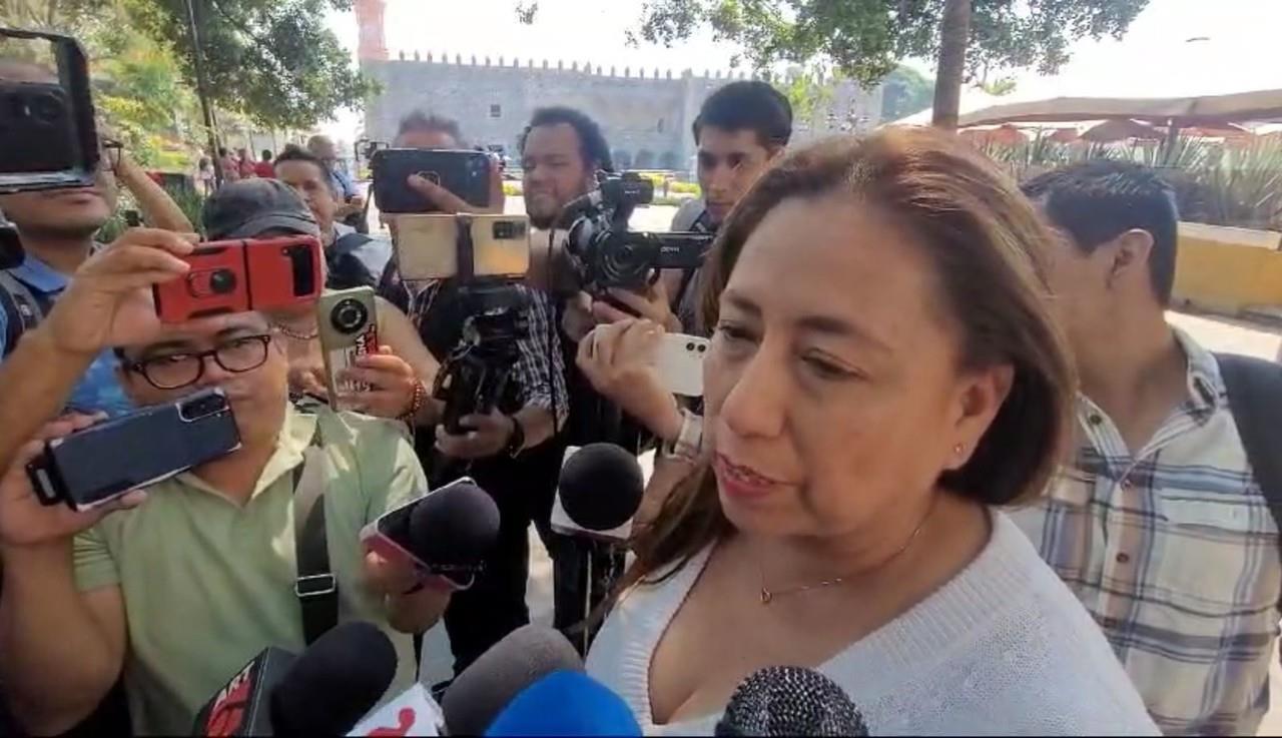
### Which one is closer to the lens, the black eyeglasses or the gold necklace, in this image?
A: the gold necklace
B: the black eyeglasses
A

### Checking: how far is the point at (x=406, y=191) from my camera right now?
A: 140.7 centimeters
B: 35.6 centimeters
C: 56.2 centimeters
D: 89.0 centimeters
A

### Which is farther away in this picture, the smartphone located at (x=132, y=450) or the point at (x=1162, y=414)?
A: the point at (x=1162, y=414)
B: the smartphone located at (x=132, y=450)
A

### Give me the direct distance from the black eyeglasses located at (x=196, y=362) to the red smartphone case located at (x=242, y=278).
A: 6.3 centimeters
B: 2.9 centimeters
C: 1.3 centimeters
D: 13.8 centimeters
D

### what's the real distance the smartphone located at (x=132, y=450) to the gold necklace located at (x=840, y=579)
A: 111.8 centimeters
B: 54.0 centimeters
B

